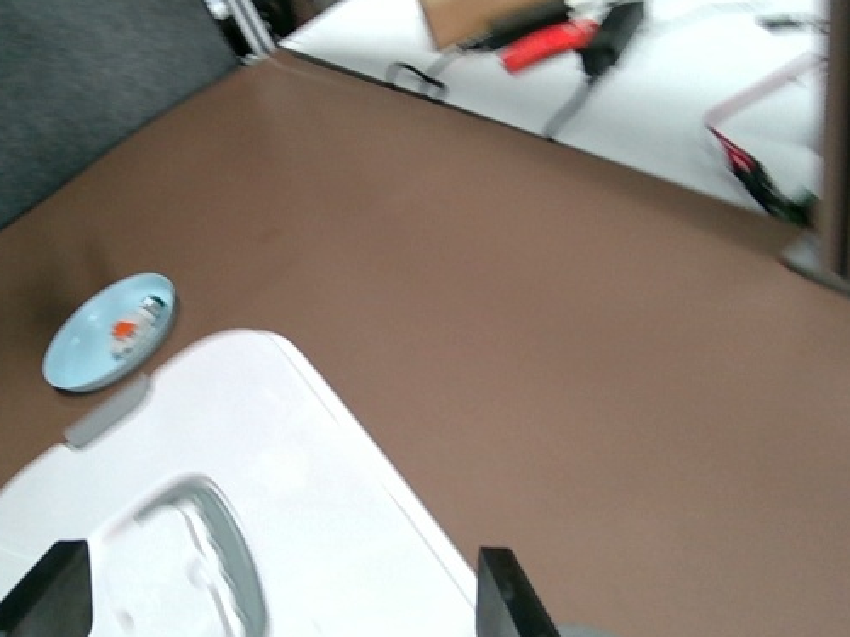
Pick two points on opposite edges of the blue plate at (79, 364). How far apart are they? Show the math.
Real span ≈ 18.2 cm
Edge pixels: (57, 388), (167, 278)
Span in pixels = √((167 - 57)² + (388 - 278)²) = 156 px
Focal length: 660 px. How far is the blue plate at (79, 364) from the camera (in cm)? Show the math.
Depth = focal length × real span / span in pixels = 660 × 18.2 / 156 = 77.0 cm
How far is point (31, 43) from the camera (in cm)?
124.8
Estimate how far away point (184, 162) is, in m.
1.128
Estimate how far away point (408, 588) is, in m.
0.249
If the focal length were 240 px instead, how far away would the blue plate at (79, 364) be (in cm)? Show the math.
Depth = focal length × real span / span in pixels = 240 × 18.2 / 156 = 28.0 cm
